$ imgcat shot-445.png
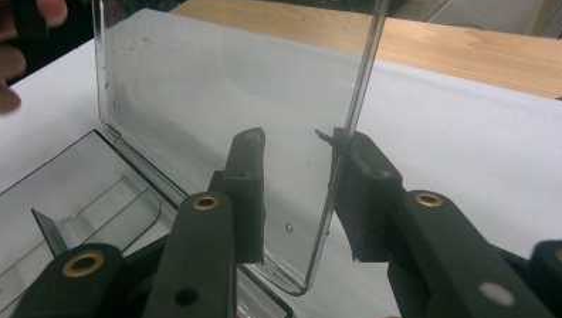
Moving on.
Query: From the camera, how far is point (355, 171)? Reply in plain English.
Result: The camera is 3.2 inches from point (355, 171).
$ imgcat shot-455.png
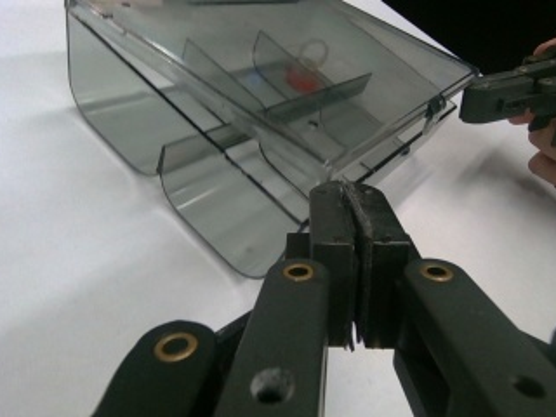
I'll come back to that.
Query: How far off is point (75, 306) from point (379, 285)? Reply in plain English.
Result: Just about 3.8 inches.
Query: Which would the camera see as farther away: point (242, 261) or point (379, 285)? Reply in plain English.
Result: The farther one is point (242, 261).
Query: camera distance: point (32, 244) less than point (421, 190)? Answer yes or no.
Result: Yes.
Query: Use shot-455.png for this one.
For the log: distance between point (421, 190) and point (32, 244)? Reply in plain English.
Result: About 8.2 inches.
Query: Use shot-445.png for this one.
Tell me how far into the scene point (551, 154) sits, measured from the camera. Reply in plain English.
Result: It's roughly 6.5 inches from the lens.
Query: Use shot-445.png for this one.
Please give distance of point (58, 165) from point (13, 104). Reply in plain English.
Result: Just about 2.4 inches.
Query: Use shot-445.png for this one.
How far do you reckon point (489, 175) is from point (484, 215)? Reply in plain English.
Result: Best guess: 1.0 inches.
